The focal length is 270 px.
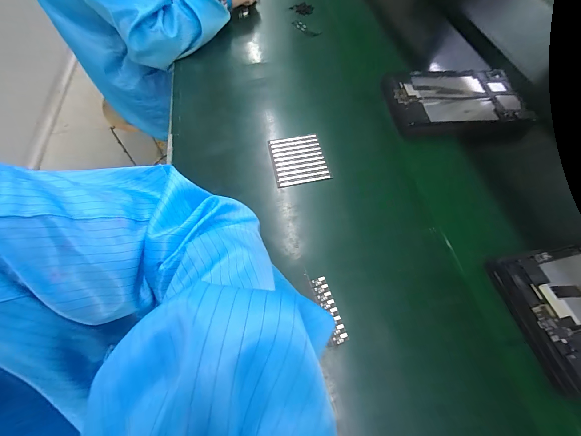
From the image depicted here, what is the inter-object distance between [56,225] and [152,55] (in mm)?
537

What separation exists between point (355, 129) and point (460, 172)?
199 millimetres

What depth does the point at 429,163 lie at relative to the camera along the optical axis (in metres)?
0.466

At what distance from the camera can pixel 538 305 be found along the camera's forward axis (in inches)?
12.19

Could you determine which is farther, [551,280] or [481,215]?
[481,215]

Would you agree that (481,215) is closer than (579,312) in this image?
No

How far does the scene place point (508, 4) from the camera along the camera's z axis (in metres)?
0.986

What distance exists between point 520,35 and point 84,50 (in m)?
1.478

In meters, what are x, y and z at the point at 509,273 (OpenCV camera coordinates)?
(0.273, 0.069, 0.331)

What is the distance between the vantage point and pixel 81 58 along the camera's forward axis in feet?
2.154

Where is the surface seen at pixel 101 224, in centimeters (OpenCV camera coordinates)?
(-11.9, 0.4, 16.8)

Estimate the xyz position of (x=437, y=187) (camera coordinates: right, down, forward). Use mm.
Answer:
(261, -54, 471)

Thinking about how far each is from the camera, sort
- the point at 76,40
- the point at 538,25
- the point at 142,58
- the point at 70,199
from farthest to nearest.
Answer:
the point at 538,25
the point at 76,40
the point at 142,58
the point at 70,199

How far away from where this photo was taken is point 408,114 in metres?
0.468

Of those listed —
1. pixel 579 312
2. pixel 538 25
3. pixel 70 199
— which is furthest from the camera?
pixel 538 25

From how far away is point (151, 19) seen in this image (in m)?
0.509

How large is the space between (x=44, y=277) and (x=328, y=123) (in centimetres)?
50.0

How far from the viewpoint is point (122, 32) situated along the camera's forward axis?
1.687 ft

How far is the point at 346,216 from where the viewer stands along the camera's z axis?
0.516m

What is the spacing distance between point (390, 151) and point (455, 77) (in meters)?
0.224

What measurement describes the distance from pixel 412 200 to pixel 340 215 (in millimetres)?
131

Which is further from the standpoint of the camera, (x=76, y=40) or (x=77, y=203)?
(x=76, y=40)

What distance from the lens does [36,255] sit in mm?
147
